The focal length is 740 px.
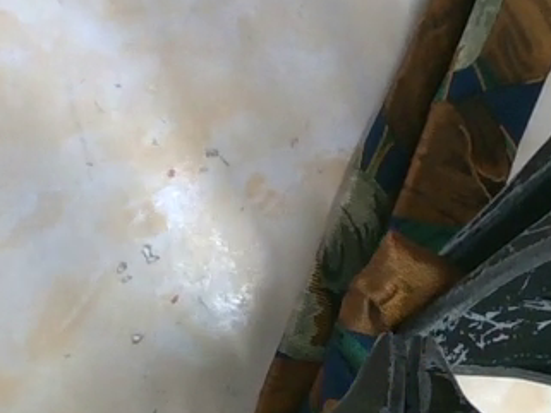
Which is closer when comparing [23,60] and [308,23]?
[23,60]

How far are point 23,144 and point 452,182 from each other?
0.340 feet

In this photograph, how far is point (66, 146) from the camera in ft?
0.56

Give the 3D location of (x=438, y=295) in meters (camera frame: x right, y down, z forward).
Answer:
(0.036, 0.019, 0.158)

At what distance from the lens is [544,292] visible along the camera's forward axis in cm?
14.8

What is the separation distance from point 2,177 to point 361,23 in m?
0.10

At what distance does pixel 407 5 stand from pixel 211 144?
74 mm

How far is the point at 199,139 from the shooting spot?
183 millimetres

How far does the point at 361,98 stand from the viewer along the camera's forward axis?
0.20m

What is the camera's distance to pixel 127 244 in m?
0.17

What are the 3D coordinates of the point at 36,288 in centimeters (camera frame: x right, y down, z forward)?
(-4.9, 1.7, 16.4)

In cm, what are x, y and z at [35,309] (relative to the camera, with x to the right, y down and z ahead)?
(-4.9, 2.2, 16.4)

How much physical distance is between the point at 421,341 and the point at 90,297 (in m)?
0.07

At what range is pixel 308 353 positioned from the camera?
0.19 metres

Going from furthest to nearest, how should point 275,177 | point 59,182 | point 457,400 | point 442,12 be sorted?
point 442,12 > point 275,177 > point 59,182 > point 457,400

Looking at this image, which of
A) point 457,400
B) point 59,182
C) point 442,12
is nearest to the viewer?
point 457,400

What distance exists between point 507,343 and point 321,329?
1.95 inches

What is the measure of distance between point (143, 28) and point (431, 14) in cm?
8.2

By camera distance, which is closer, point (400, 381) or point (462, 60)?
point (400, 381)

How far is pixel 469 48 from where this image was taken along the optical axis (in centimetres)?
20.8

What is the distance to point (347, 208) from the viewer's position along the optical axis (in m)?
0.20

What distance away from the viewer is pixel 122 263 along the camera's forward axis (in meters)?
0.17

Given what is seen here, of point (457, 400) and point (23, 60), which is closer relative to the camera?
point (457, 400)
